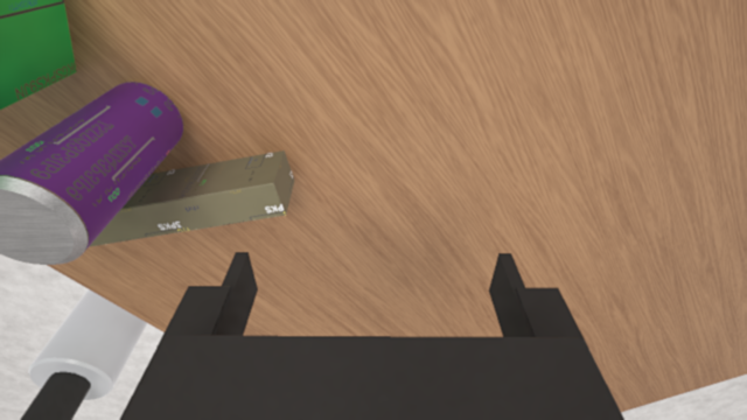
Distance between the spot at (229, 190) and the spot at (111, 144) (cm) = 7.5
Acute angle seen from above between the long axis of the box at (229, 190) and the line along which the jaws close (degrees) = 10
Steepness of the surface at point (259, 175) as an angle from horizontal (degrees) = 90
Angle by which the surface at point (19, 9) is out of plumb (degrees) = 0
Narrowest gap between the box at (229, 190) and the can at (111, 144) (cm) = 1.9
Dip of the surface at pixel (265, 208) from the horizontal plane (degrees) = 0
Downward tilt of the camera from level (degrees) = 54
